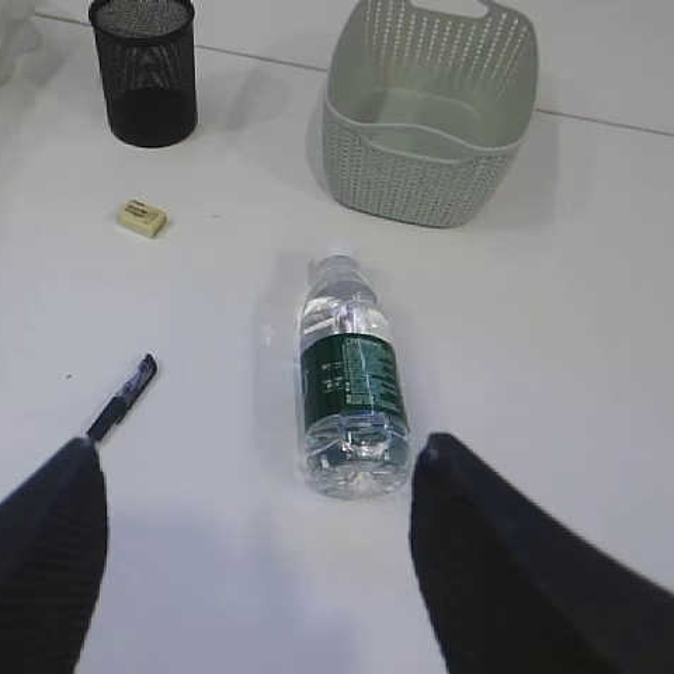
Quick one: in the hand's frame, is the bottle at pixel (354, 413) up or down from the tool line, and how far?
It's 0.136m down.
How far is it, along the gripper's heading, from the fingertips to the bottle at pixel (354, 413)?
0.222m or so.
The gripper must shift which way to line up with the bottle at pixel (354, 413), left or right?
Right, judging by the image.
